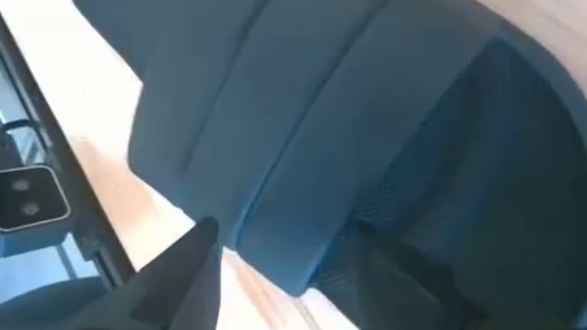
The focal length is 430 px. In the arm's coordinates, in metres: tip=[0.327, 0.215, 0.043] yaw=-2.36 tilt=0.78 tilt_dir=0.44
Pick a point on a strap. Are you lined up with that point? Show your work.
Strap: pixel (291, 178)
Where the gripper would land if it went straight down: (309, 230)
Offset right in the image: about -0.004 m
Offset up in the image: about 0.014 m
Image right, in the arm's axes = (cos(yaw), sin(yaw)) = (cos(-2.36), sin(-2.36)) = (-0.710, -0.704)
Image up, in the arm's axes = (-sin(yaw), cos(yaw)) = (0.704, -0.710)
Move = offset right * image right + offset up * image up = -0.004 * (-0.710, -0.704) + 0.014 * (0.704, -0.710) = (0.013, -0.007) m
Goal = tip + move = (0.327, 0.215) + (0.013, -0.007) = (0.340, 0.208) m
Distance to move = sqrt(0.013^2 + (-0.007)^2) = 0.015 m
Lined up (within 0.02 m)? 0.015 < 0.02, so yes
